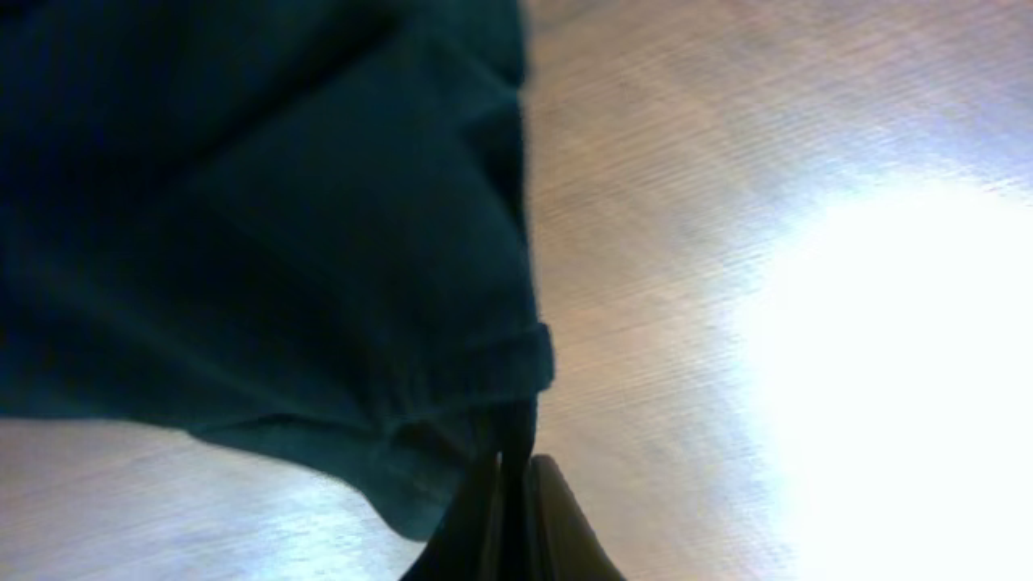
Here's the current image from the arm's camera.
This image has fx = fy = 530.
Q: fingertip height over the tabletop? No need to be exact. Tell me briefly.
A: I'd estimate 7cm.
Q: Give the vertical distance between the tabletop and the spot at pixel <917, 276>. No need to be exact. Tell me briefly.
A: Its height is 0cm.
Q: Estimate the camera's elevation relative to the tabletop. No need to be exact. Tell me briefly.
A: The camera is at 15cm.
